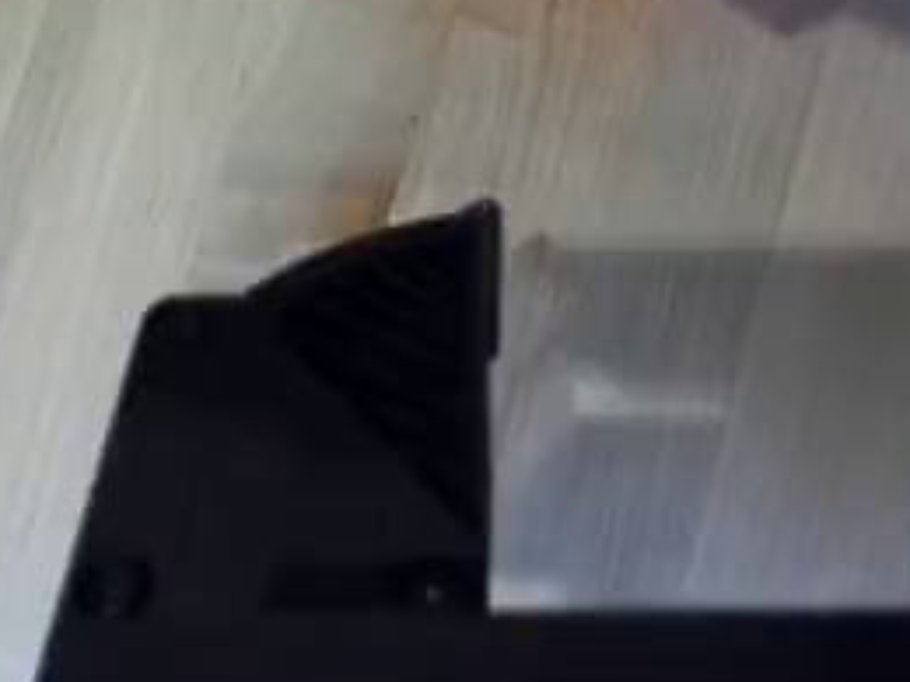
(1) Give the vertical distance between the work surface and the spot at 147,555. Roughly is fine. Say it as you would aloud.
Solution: Twenty-one centimetres.
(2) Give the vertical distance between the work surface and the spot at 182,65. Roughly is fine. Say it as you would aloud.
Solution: Zero centimetres.
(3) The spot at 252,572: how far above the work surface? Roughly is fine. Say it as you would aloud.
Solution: Twenty-one centimetres.
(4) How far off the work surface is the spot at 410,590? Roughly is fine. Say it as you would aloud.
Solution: Twenty-one centimetres.
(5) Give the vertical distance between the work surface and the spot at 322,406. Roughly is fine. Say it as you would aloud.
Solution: Twenty centimetres.
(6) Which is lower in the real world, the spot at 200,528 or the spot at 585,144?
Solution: The spot at 585,144.
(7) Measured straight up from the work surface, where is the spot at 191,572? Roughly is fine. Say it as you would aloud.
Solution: Twenty-one centimetres.
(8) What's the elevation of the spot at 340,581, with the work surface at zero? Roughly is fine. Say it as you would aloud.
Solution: Twenty-one centimetres.
